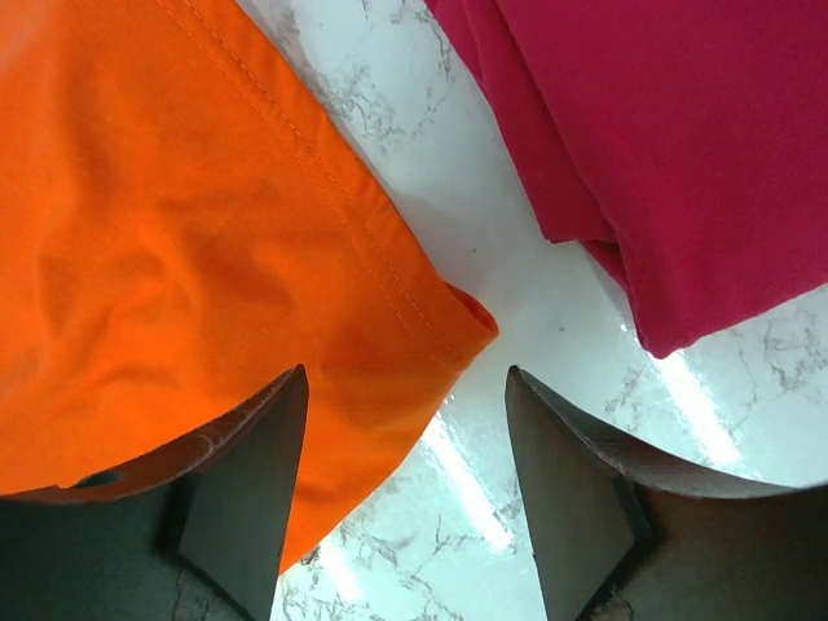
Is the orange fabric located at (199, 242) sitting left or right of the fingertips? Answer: left
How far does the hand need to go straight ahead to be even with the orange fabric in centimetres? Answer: 5.6
